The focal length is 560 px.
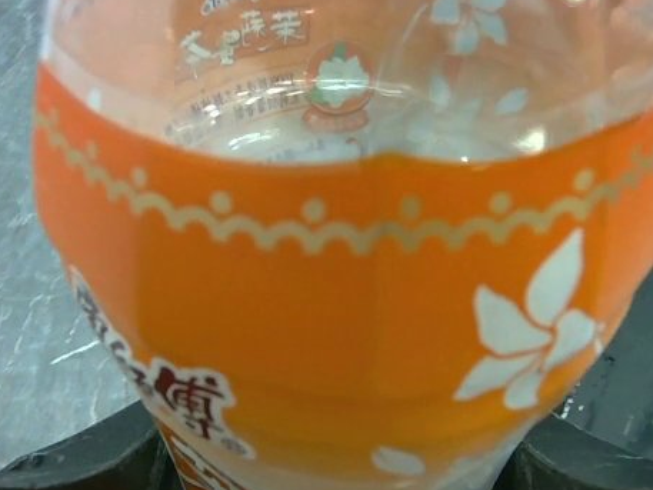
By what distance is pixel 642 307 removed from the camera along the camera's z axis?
373 millimetres

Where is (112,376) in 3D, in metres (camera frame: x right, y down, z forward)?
(-0.156, 0.096, 0.406)

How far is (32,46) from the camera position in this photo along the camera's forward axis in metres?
0.569

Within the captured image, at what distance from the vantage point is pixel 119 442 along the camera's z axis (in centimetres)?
7.9

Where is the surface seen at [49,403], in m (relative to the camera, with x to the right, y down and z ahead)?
(-0.202, 0.116, 0.404)

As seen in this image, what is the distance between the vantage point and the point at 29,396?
0.409 metres

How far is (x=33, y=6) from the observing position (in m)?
0.596

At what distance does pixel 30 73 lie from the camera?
1.814 feet

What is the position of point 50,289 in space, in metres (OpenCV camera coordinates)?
(-0.218, 0.035, 0.445)

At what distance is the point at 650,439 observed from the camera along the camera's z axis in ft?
1.096

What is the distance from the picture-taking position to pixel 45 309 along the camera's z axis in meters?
0.438

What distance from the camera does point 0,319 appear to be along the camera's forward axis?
44.0 centimetres
